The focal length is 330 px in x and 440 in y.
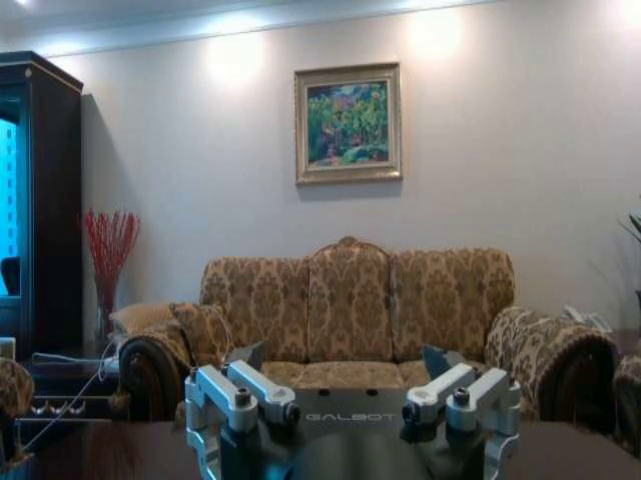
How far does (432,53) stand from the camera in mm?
2378

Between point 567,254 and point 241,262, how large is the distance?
2244 mm

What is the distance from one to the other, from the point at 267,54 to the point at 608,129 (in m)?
2.467

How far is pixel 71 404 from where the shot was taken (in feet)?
5.588

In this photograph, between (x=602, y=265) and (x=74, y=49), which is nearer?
(x=602, y=265)

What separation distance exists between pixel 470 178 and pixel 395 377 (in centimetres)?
128.6

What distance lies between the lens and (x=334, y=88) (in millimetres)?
2435

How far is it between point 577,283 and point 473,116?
3.689 ft

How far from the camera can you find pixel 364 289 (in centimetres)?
208.4

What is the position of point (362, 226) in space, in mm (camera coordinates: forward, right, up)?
(2402, 283, 105)

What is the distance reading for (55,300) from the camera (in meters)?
2.400

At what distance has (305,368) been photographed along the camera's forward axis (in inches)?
73.90

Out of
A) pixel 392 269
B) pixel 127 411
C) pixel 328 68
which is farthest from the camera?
pixel 328 68

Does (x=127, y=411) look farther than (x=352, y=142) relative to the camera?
No

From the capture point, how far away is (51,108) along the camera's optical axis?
238.9 centimetres

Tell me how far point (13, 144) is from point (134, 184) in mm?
802

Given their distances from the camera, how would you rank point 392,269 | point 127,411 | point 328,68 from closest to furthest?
point 127,411 < point 392,269 < point 328,68

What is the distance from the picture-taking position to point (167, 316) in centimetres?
209.4

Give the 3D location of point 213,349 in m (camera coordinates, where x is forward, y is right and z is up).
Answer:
(1.752, -0.592, -0.422)

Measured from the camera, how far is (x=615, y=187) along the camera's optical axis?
7.261ft

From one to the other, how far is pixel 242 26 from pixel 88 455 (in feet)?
7.739

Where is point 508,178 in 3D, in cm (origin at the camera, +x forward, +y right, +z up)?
(229.4, 131.0, 35.6)
